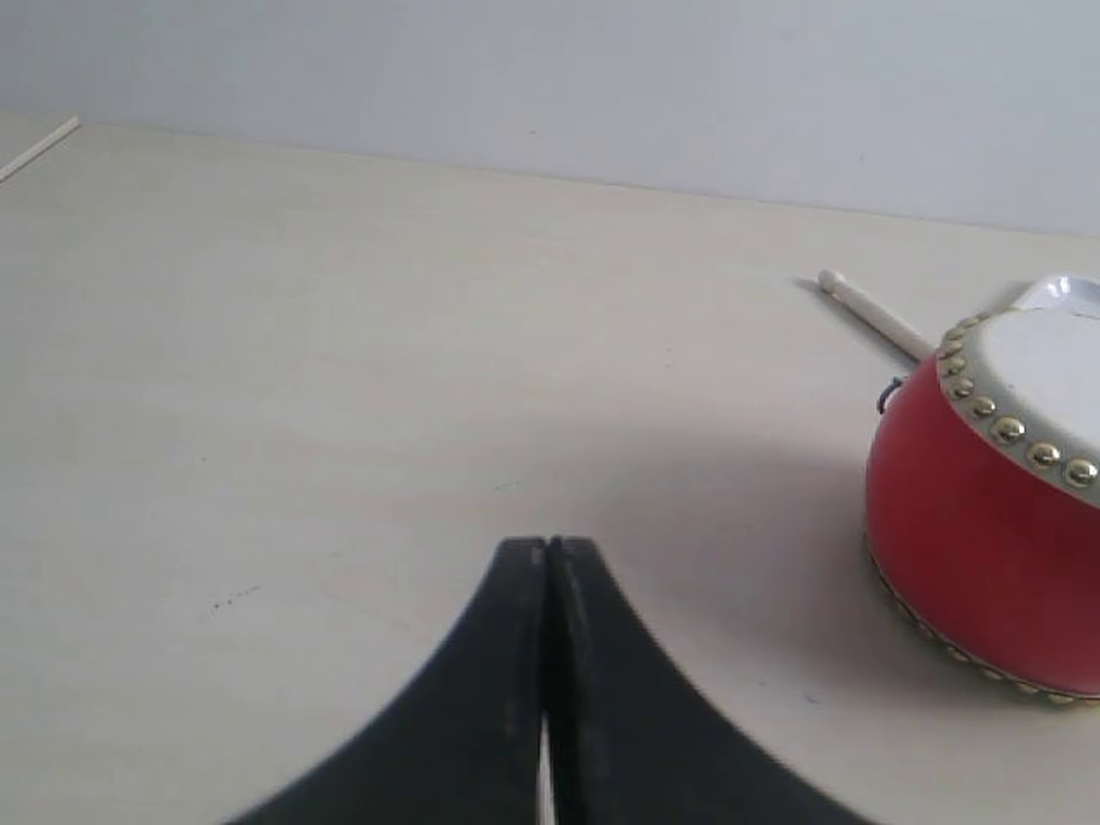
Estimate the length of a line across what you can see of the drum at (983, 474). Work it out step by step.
Real size ≈ 13.3 cm
Opposite edges: (983, 317), (983, 671)
Apparent size = 671 − 317 = 354 px
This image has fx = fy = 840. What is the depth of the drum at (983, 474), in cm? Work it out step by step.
Depth = focal length × real size ÷ apparent size = 840 × 13.3 ÷ 354 = 31.6 cm
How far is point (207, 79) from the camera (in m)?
0.639
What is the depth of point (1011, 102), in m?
0.614
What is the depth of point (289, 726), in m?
0.279
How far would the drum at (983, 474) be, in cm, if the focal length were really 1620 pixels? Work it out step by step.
Depth = focal length × real size ÷ apparent size = 1620 × 13.3 ÷ 354 = 60.9 cm
